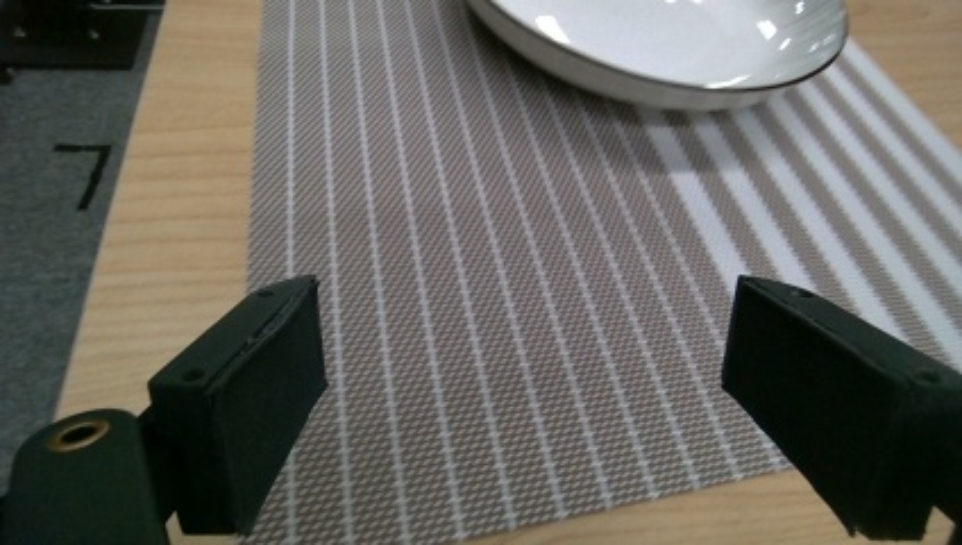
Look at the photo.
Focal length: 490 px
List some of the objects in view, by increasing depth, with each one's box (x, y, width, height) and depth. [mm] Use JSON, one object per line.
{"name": "striped placemat", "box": [250, 0, 712, 543], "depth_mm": 157}
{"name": "white bowl", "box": [467, 0, 379, 111], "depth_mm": 236}

